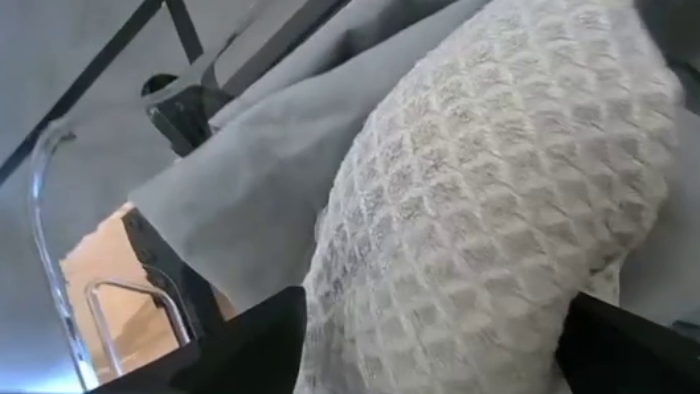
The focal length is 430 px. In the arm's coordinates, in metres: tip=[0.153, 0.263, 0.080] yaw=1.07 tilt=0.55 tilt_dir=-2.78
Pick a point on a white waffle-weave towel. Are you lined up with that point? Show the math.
White waffle-weave towel: at (494, 238)
Going straight down, the gripper lands at: (429, 303)
Error right in the image ≈ 0.020 m
Error up in the image ≈ 0.016 m
Image right, in the arm's axes = (cos(yaw), sin(yaw)) = (cos(1.07), sin(1.07)) = (0.480, 0.877)
Image up, in the arm's axes = (-sin(yaw), cos(yaw)) = (-0.877, 0.480)
Move = error right × image right + error up × image up = 0.020 × (0.480, 0.877) + 0.016 × (-0.877, 0.480) = (-0.004, 0.025) m
Goal = tip + move = (0.153, 0.263) + (-0.004, 0.025) = (0.149, 0.288) m
Length of the move = √((-0.004)² + 0.025²) = 0.025 m
Lined up (within 0.02 m)? 0.025 ≥ 0.02, so no
